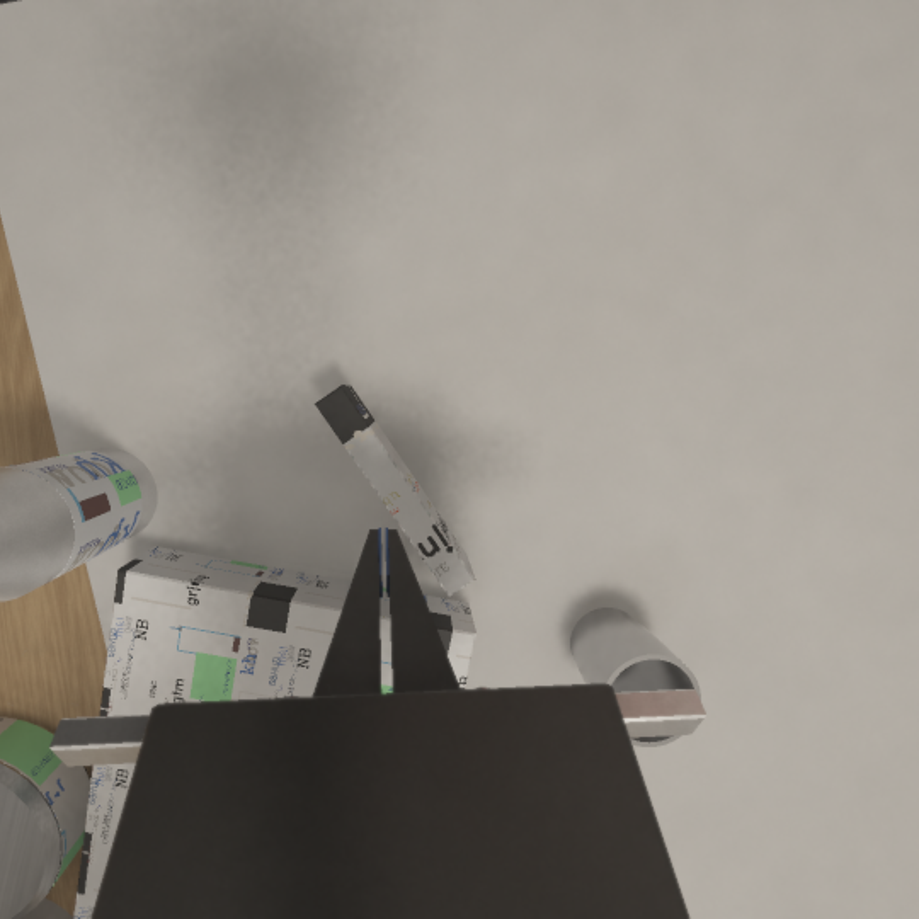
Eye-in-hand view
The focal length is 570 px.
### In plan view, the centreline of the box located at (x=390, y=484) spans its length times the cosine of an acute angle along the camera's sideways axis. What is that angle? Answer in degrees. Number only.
56

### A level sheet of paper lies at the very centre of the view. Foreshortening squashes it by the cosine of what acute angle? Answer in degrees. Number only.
9

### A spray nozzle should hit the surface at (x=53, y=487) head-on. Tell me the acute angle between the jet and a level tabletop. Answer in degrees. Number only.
0

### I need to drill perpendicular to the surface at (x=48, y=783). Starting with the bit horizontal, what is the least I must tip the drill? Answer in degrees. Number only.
0

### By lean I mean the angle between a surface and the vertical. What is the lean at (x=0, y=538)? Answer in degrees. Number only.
21

